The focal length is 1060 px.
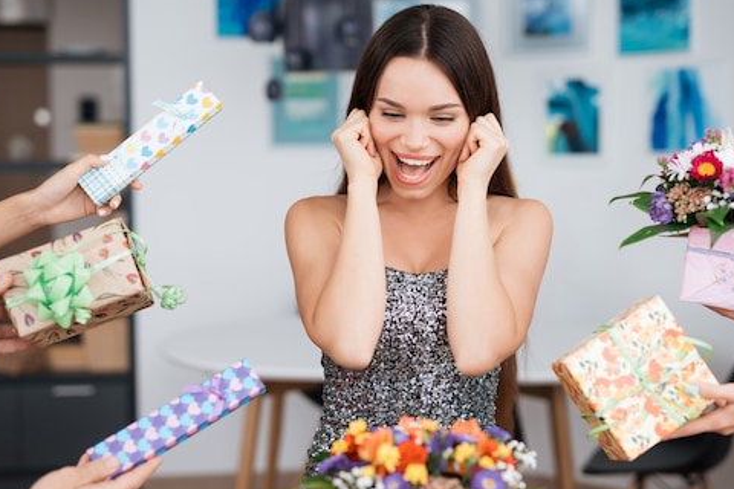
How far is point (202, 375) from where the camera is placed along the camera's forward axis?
5.01 metres

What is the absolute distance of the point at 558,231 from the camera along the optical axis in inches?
190

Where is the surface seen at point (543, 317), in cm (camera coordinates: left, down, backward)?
(-82, 34, -490)

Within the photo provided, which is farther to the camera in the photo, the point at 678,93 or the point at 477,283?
the point at 678,93

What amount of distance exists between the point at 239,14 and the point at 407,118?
331cm

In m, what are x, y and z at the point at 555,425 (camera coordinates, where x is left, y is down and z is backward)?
(-0.69, 0.66, -3.84)

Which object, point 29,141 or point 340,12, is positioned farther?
point 29,141

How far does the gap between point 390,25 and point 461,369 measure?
62 cm

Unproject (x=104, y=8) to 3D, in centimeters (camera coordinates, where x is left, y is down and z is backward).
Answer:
(130, -117, -535)

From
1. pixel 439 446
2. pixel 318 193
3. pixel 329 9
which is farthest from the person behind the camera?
pixel 318 193

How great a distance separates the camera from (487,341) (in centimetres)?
174

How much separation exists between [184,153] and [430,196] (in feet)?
10.2

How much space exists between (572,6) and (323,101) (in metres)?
1.22

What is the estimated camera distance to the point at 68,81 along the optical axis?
5.27 metres

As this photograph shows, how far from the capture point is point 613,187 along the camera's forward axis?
472 centimetres

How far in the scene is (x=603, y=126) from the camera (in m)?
4.72

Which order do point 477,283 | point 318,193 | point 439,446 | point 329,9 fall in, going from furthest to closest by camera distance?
1. point 318,193
2. point 329,9
3. point 477,283
4. point 439,446

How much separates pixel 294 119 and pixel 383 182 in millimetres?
2979

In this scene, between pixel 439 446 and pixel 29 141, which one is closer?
pixel 439 446

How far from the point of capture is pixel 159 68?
495 centimetres

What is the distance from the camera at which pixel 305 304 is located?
1.89 m

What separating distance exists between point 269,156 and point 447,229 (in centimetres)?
311

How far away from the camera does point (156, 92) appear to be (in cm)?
495
